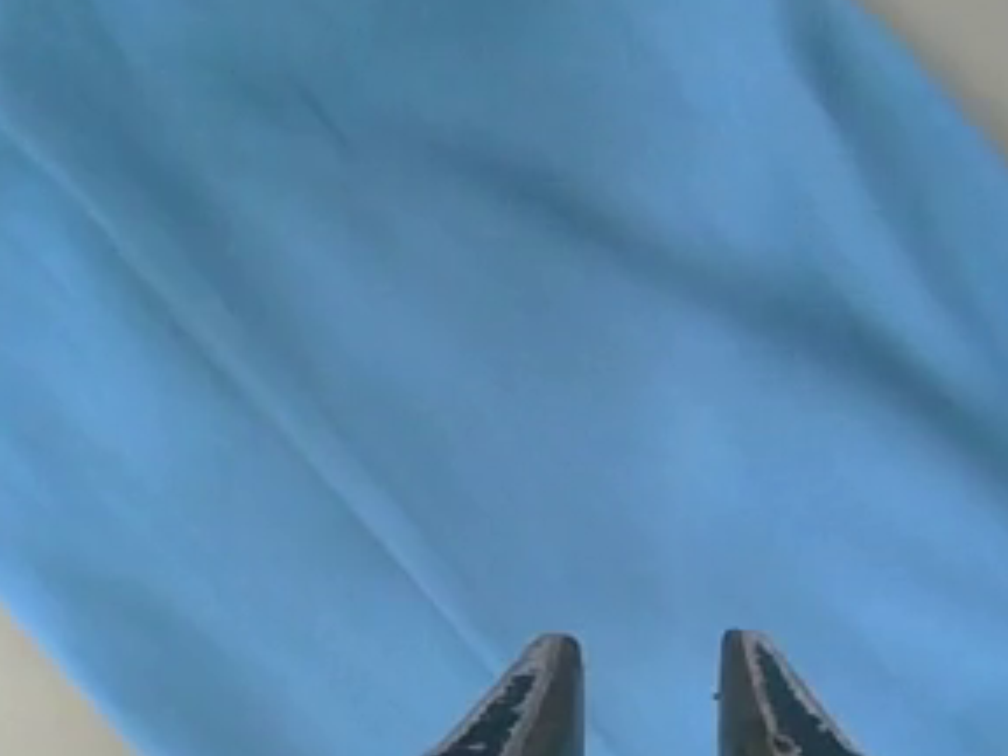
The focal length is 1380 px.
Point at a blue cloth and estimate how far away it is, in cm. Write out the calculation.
Pixel: (257, 92)
Opposite edges: (31, 624), (886, 39)
Span in the image = sqrt((886 - 31)**2 + (624 - 39)**2) = 1036 px
Actual span ~ 20.2 cm
Depth = focal length * actual span / span in the image = 1380 * 20.2 / 1036 = 26.9 cm
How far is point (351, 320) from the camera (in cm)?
26.7
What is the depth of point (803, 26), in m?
0.251
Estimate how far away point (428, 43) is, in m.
0.258
